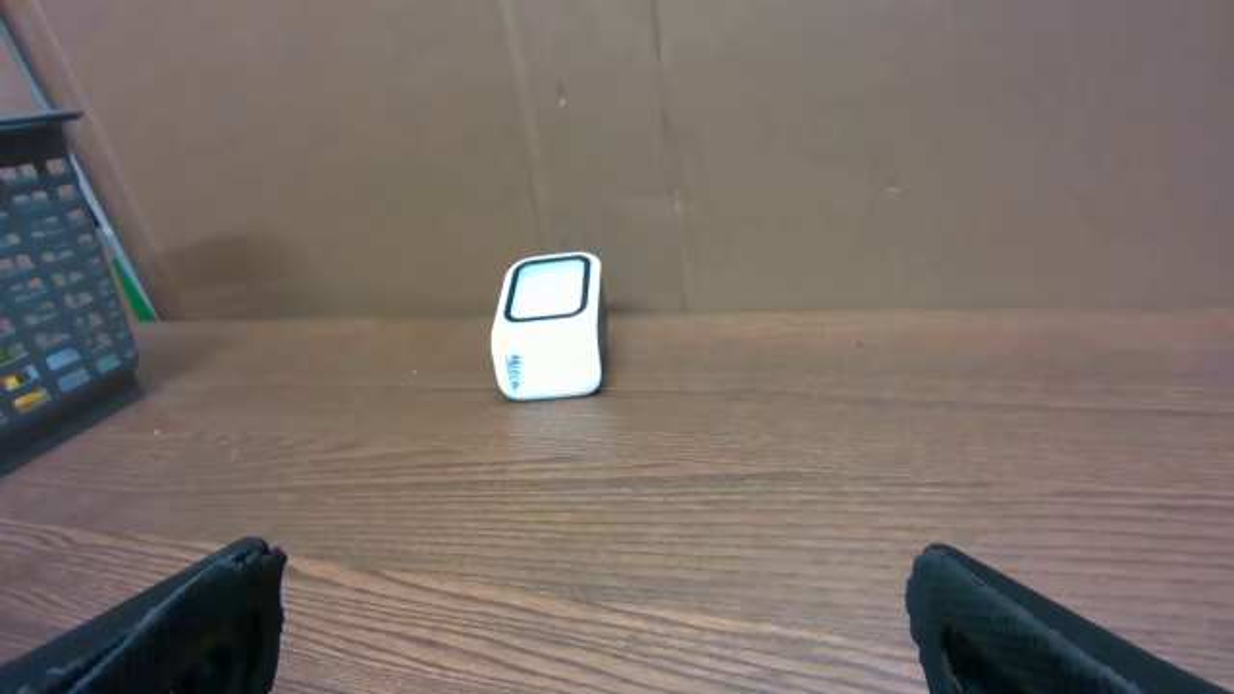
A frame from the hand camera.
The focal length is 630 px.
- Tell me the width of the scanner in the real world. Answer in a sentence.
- The physical width of the scanner comes out to 0.093 metres.
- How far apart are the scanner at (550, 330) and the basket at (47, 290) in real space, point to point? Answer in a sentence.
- A string stretched from the scanner to the basket would measure 0.467 metres.
